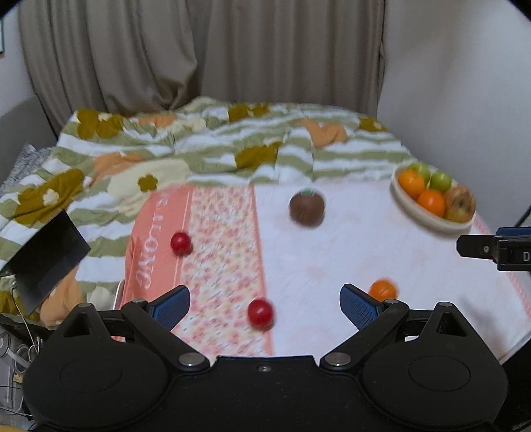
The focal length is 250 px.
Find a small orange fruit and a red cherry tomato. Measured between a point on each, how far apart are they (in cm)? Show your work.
Small orange fruit: pixel (412, 182), depth: about 39.5 cm
Red cherry tomato: pixel (261, 314), depth: about 25.4 cm
Offset in the image plane: about 32.8 cm
Depth offset = 39.5 - 25.4 = 14.1 cm
Total distance = sqrt(offset in the image plane^2 + depth offset^2) = sqrt(32.8^2 + 14.1^2) = 35.7 cm
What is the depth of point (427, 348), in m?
0.058
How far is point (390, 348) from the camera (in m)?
0.062
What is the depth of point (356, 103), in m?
1.432
